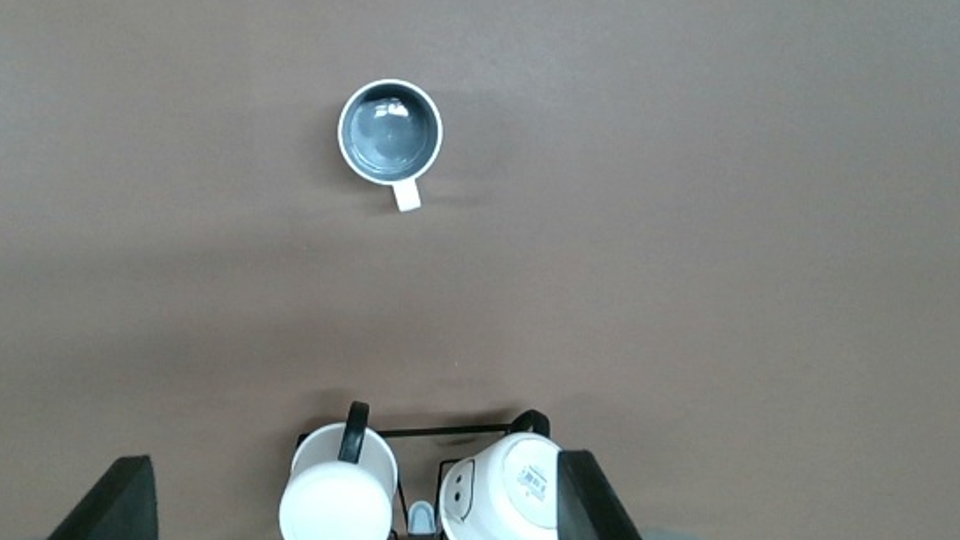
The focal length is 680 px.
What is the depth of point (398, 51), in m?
0.619
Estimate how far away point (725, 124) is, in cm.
62.9
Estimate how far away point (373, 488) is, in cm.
52.2
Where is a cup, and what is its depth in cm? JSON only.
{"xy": [391, 132], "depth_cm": 59.9}
